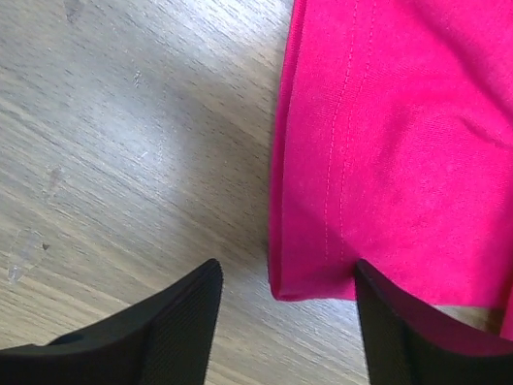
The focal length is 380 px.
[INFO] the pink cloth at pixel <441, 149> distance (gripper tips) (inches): 2.9
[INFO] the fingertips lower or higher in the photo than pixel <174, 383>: higher
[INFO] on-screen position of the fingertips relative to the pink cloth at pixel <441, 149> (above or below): below
